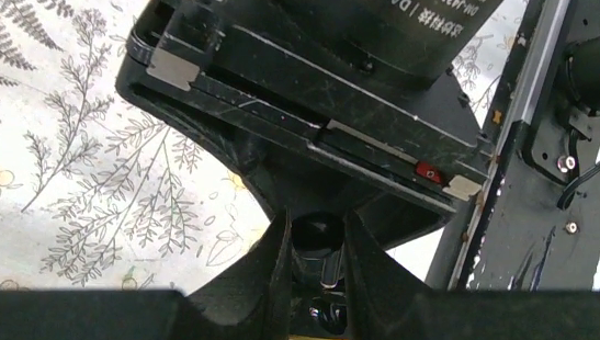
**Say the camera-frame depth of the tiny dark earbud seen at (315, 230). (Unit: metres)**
About 0.151 metres

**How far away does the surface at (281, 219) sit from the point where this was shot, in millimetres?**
About 136 millimetres

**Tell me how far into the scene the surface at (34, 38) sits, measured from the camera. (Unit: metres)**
About 0.272 metres

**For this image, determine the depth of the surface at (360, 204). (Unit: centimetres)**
About 14.6 centimetres

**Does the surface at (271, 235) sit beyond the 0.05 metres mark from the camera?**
Yes

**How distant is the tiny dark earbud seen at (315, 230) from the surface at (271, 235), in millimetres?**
About 33 millimetres

